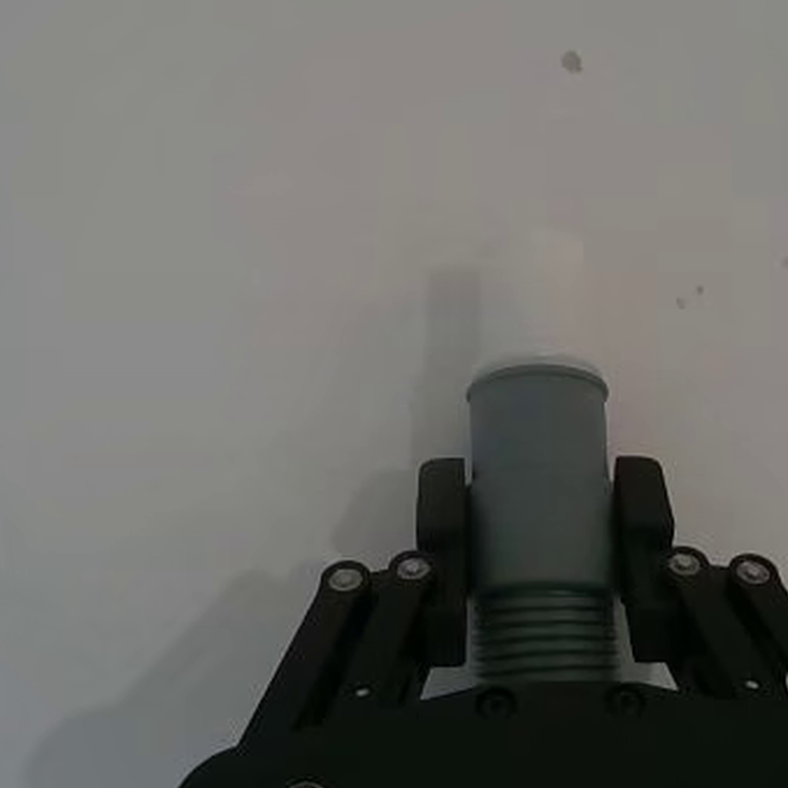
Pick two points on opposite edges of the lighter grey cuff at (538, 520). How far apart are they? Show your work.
Real size ≈ 2.2 cm
Edges: (473, 522), (610, 518)
Size in pixels = √((610 - 473)² + (522 - 518)²) = 137 px
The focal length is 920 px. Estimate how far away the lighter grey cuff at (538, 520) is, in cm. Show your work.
Distance from the camera = focal length · real size / size in pixels = 920 · 2.2 / 137 = 14.8 cm
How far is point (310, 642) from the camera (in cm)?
12.8
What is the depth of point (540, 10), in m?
0.207
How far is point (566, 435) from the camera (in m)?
0.152
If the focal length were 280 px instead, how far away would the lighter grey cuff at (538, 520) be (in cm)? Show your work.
Distance from the camera = focal length · real size / size in pixels = 280 · 2.2 / 137 = 4.5 cm
